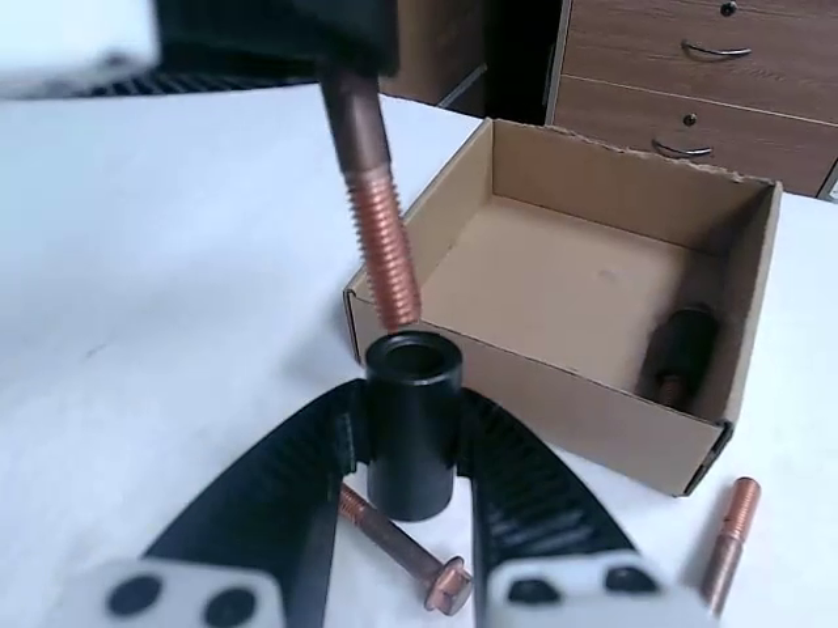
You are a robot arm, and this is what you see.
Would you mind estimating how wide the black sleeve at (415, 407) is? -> 1.9 cm.
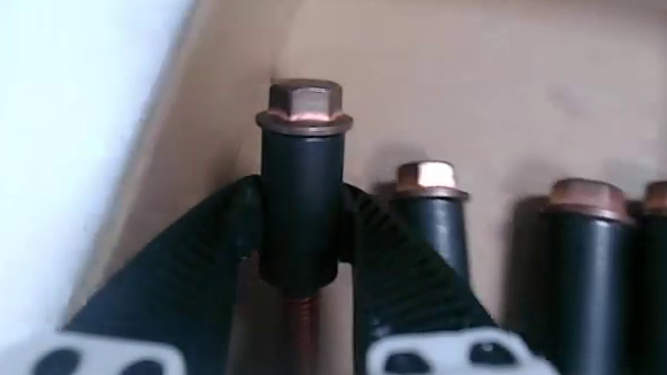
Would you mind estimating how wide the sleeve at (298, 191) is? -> 1.9 cm.
